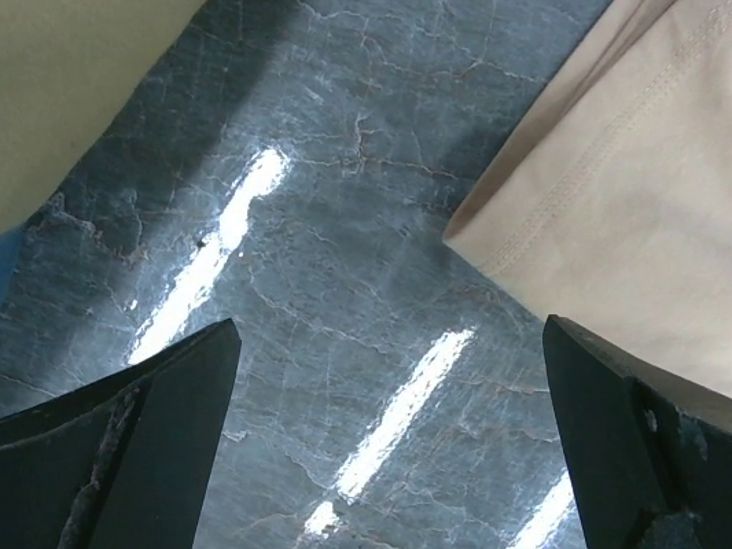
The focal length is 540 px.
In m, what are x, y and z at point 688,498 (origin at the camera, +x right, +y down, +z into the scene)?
(0.046, 0.032, 0.075)

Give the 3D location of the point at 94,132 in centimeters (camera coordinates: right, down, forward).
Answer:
(-6.4, -3.3, 12.8)

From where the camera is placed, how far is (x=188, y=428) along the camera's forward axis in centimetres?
11.7

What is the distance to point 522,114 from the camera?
0.198m

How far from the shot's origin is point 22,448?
0.229ft

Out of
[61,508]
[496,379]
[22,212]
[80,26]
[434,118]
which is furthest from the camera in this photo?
[496,379]

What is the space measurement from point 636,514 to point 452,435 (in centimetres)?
13.2

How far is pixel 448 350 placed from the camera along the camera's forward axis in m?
0.214

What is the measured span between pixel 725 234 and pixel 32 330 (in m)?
0.273

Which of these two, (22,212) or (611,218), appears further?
(611,218)

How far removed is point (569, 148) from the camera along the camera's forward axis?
0.654 ft

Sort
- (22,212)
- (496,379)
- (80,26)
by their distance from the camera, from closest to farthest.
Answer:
(80,26) → (22,212) → (496,379)

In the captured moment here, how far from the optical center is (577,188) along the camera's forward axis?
0.664 feet

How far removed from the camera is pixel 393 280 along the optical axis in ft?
0.682

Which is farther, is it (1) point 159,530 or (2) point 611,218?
(2) point 611,218

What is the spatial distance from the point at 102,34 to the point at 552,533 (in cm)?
24.3

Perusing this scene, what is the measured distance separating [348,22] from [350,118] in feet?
0.109

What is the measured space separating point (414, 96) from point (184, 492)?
148 mm

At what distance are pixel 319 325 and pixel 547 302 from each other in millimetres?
90

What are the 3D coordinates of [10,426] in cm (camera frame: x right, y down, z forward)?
(-5.2, 2.2, 8.2)

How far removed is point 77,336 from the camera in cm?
20.7

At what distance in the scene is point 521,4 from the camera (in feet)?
0.624

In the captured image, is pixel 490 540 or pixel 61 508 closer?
pixel 61 508
